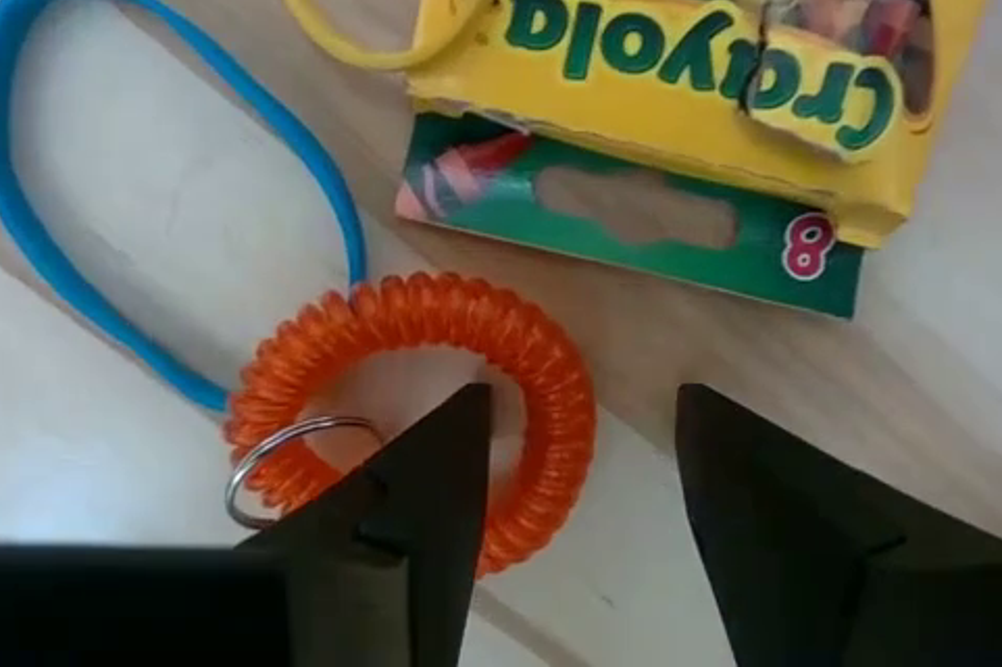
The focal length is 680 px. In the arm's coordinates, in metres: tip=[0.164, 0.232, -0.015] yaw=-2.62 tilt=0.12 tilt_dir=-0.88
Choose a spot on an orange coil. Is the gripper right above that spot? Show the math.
Orange coil: at (423, 311)
Where the gripper would land: (584, 409)
Gap right in the image ≈ -0.024 m
Gap up in the image ≈ 0.019 m
Image right, in the arm's axes = (cos(yaw), sin(yaw)) = (cos(-2.62), sin(-2.62)) = (-0.867, -0.498)
Image up, in the arm's axes = (-sin(yaw), cos(yaw)) = (0.498, -0.867)
Move = gap right × image right + gap up × image up = -0.024 × (-0.867, -0.498) + 0.019 × (0.498, -0.867) = (0.030, -0.005) m
New position = tip + move = (0.164, 0.232) + (0.030, -0.005) = (0.194, 0.227) m
Length of the move = √(0.030² + (-0.005)²) = 0.030 m
Lined up (within 0.02 m)? 0.030 ≥ 0.02, so no
